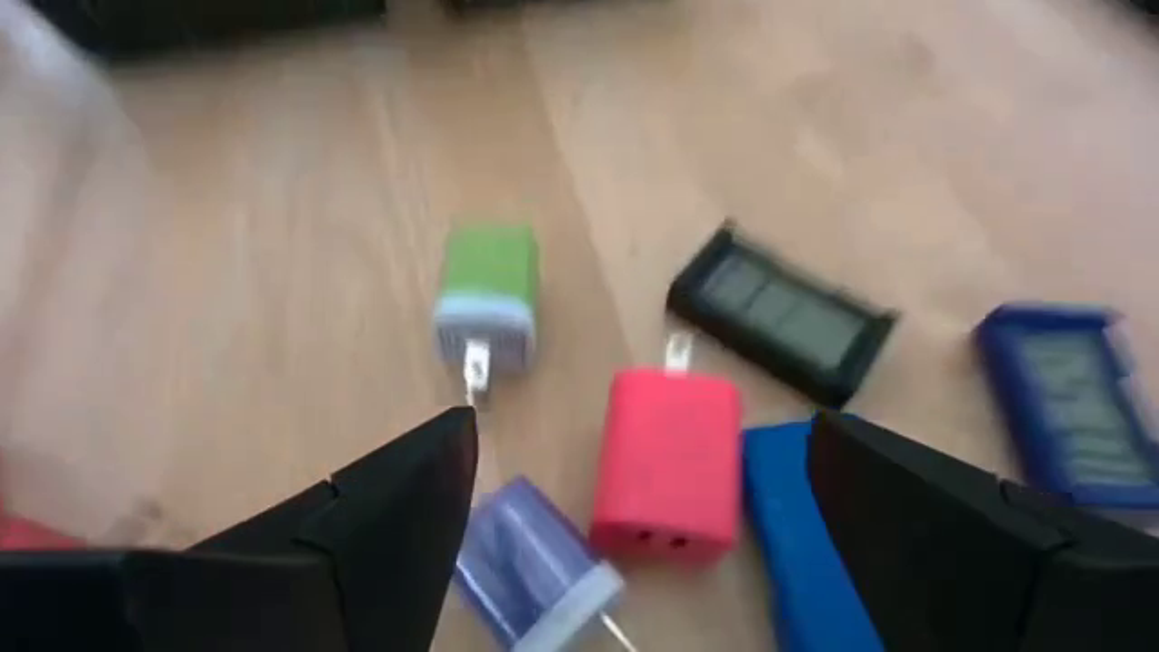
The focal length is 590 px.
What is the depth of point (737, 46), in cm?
26.6
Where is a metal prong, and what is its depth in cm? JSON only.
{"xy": [477, 355], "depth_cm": 15.7}
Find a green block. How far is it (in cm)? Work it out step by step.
Location: (493, 252)
Opposite edges: (446, 258), (536, 267)
Span in the image = sqrt((536 - 446)^2 + (267 - 258)^2) = 90 px
Physical span: about 2.5 cm
Distance from the camera = focal length * physical span / span in the image = 590 * 2.5 / 90 = 16.4 cm
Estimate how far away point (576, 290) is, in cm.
18.9
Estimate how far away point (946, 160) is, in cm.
22.6
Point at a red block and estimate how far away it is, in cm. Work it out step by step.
Location: (665, 517)
Opposite edges: (602, 458), (739, 473)
Span in the image = sqrt((739 - 602)^2 + (473 - 458)^2) = 138 px
Physical span: about 3.0 cm
Distance from the camera = focal length * physical span / span in the image = 590 * 3.0 / 138 = 12.8 cm
